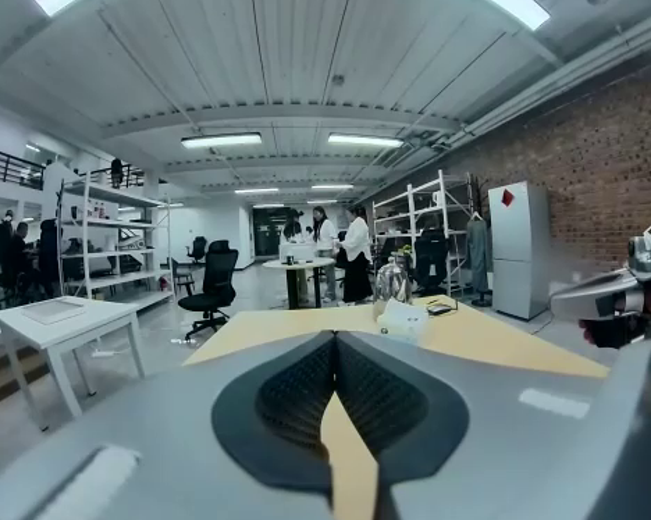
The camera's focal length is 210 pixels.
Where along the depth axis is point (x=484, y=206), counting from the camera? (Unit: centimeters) 264.3
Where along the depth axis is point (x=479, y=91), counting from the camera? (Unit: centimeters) 178.4
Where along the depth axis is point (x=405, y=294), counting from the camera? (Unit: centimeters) 69.6
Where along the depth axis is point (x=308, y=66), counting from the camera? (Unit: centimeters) 159.7
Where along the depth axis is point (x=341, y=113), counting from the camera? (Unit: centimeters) 234.4
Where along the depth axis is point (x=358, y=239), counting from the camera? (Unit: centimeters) 283.5
